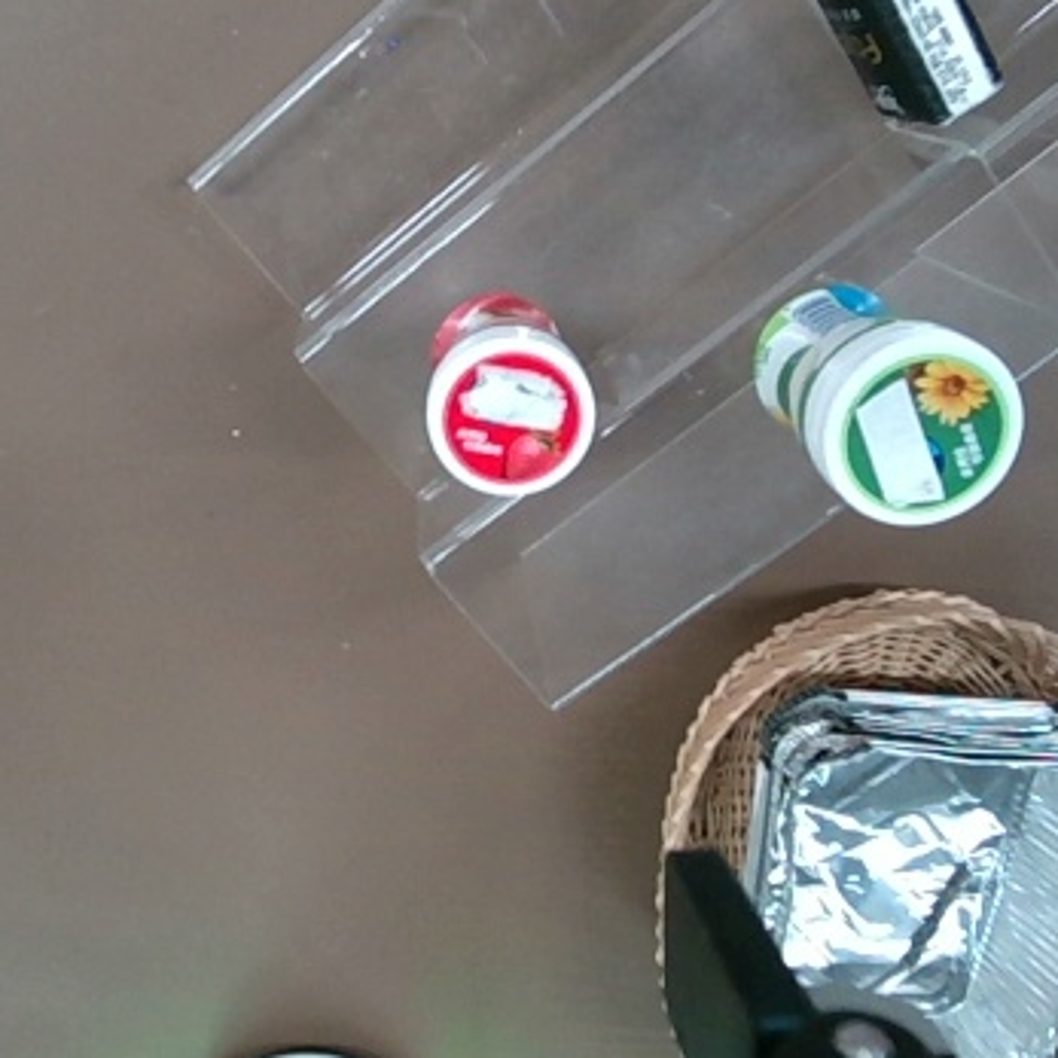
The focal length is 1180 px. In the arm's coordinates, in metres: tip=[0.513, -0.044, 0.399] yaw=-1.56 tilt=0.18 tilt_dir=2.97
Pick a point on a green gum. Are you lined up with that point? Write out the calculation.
Green gum: at (894, 410)
Going straight down, the gripper lands at: (402, 341)
Offset right in the picture: about 0.137 m
Offset up in the picture: about 0.012 m (measured in the arm's xy plane; from this camera angle, the point appears below the landing spot)
Picture right, in the arm's axes = (cos(yaw), sin(yaw)) = (cos(-1.56), sin(-1.56)) = (0.011, -1.000)
Picture up, in the arm's axes = (-sin(yaw), cos(yaw)) = (1.000, 0.011)
Move = offset right * picture right + offset up * picture up = 0.137 * (0.011, -1.000) + 0.012 * (1.000, 0.011) = (0.014, -0.137) m
Target = tip + move = (0.513, -0.044) + (0.014, -0.137) = (0.527, -0.181) m
Length of the move = sqrt(0.014^2 + (-0.137)^2) = 0.138 m
Lined up (within 0.02 m)? 0.138 >= 0.02, so no
